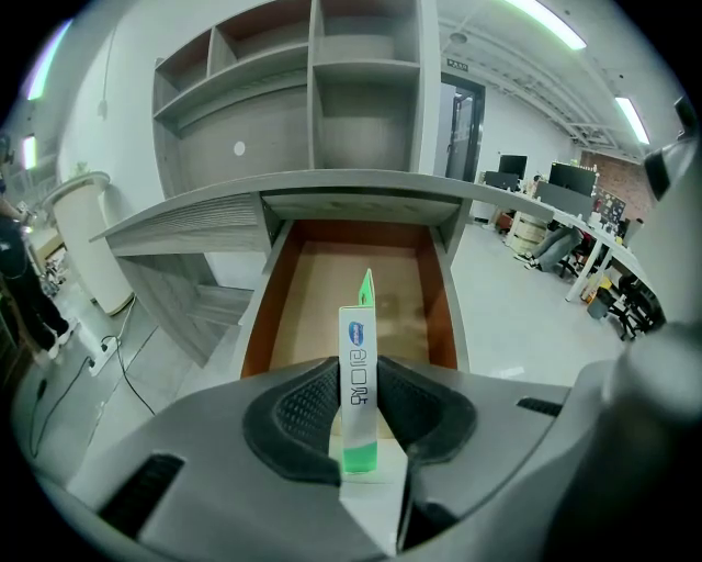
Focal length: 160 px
1. Let me know how far beyond the slim white-and-green box at <359, 373> point <416, 355> sits along the viewing direction.
Around 69 millimetres
2. Tell me the distance between the slim white-and-green box at <359, 373> and the open wooden drawer at <319, 279>.
Around 136 millimetres
3. distance from point <263, 347> to point <373, 341>?
Around 109 millimetres
4. Identify the one closer to the camera: point <436, 270> or point <263, 347>.
Point <263, 347>
